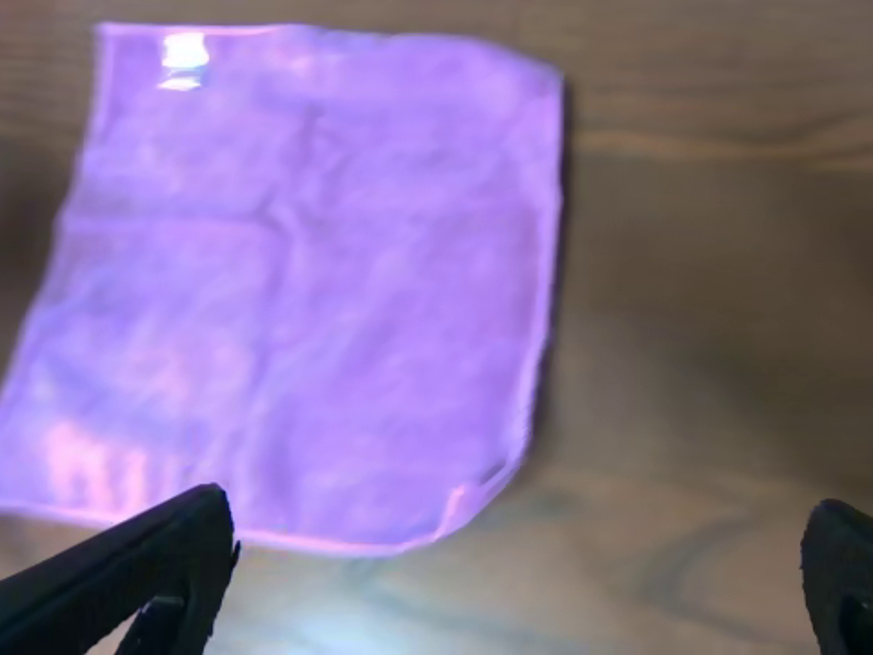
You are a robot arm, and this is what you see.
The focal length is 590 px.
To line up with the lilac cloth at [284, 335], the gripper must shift left.
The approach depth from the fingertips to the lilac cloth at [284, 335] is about 0.203 meters.
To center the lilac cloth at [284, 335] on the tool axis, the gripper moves 0.121 meters to the left and 0.061 meters down.
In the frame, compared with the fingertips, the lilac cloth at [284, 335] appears higher.
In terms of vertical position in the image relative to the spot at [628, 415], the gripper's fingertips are further down.
